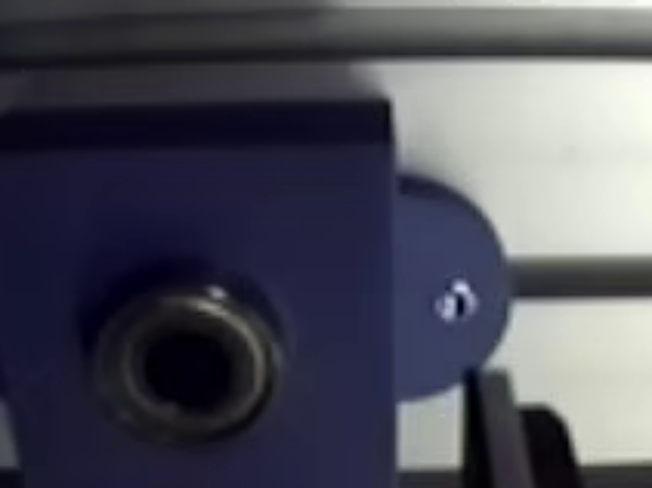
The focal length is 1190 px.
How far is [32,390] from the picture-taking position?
21.8 cm

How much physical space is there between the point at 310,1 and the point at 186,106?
3.0 centimetres

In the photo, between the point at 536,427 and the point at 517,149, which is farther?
the point at 517,149

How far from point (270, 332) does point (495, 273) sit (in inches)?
1.84

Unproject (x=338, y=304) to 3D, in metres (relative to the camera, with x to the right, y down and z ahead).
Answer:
(0.002, 0.011, 0.210)

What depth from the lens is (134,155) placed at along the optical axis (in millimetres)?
200

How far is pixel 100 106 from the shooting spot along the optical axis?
0.218 meters

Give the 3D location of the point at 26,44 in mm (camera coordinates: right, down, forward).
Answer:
(-58, -38, 220)

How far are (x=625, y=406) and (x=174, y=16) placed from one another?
4.85 inches

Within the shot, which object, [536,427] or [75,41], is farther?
[75,41]

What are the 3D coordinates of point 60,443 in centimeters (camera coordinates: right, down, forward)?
(-5.1, 3.8, 22.2)

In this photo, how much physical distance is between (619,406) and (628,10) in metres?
0.084

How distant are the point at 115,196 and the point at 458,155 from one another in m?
0.065

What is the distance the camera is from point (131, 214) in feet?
0.669

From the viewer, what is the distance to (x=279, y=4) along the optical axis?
212 mm

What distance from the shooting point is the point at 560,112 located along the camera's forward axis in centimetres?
21.9

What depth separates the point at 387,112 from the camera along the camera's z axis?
0.212 m

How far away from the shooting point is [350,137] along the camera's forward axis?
203 mm

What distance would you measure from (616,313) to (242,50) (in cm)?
9.1

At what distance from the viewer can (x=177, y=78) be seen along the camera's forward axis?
0.218 meters
